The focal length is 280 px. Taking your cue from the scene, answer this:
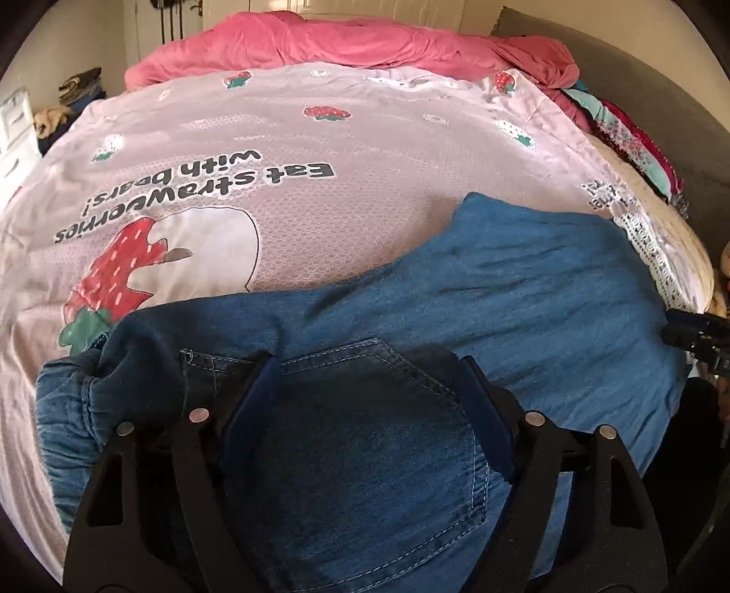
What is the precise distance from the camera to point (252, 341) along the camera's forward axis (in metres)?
0.103

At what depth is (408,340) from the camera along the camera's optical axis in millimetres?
114

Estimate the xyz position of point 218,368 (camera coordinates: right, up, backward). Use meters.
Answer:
(-0.055, -0.029, -0.094)

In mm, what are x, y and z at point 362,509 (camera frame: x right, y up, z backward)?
(-1, -75, -75)

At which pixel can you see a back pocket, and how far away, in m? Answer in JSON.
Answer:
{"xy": [374, 438], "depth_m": 0.090}

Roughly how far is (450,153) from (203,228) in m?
0.247

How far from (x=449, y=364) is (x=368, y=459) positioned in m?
0.050

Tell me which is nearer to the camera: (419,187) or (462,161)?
(419,187)

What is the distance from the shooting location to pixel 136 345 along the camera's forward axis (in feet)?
0.278

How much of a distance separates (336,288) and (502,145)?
1.111 ft

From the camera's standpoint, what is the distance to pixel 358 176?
0.210 m

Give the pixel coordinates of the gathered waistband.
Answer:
[68, 410]

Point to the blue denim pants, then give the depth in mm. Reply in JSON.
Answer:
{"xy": [524, 292], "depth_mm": 136}

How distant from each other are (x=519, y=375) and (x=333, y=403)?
0.268 ft

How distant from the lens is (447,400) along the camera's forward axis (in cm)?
10.1

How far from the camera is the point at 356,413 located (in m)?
0.095

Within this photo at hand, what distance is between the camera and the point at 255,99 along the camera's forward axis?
30.5 cm

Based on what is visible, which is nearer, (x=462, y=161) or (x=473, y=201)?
(x=473, y=201)

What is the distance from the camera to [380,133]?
26.8 centimetres

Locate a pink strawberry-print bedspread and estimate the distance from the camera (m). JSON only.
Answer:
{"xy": [319, 219], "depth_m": 0.175}

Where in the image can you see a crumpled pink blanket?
(346, 41)

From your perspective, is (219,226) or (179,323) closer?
(179,323)
